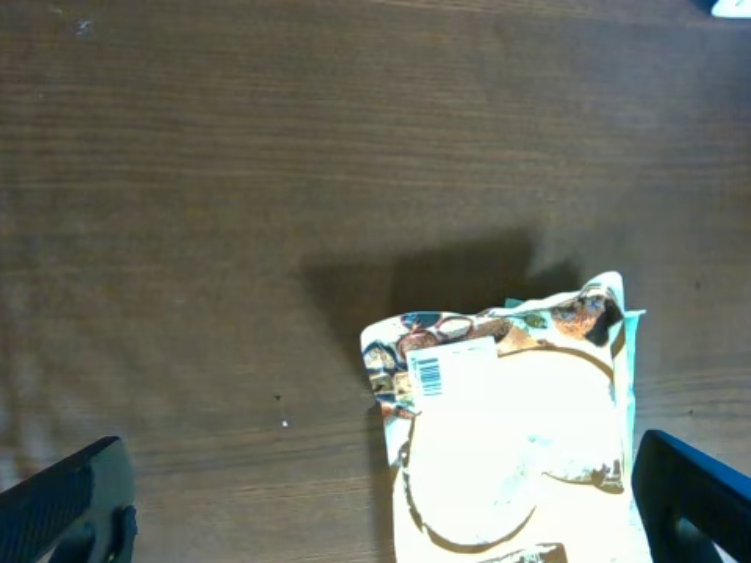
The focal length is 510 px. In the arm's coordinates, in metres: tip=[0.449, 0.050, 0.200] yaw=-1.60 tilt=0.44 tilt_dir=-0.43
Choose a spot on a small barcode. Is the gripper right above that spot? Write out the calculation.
Small barcode: at (427, 366)
Where the gripper would land: (318, 322)
Gap right in the picture ≈ 0.058 m
Gap up in the picture ≈ -0.019 m
Picture right, in the arm's axes = (cos(yaw), sin(yaw)) = (cos(-1.60), sin(-1.60)) = (-0.029, -1.000)
Picture up, in the arm's axes = (-sin(yaw), cos(yaw)) = (1.000, -0.029)
Move = gap right * picture right + gap up * picture up = 0.058 * (-0.029, -1.000) + (-0.019) * (1.000, -0.029) = (-0.021, -0.057) m
Target = tip + move = (0.449, 0.050) + (-0.021, -0.057) = (0.428, -0.007) m
Distance to move = sqrt((-0.021)^2 + (-0.057)^2) = 0.061 m
Lined up (within 0.02 m)? 0.061 >= 0.02, so no
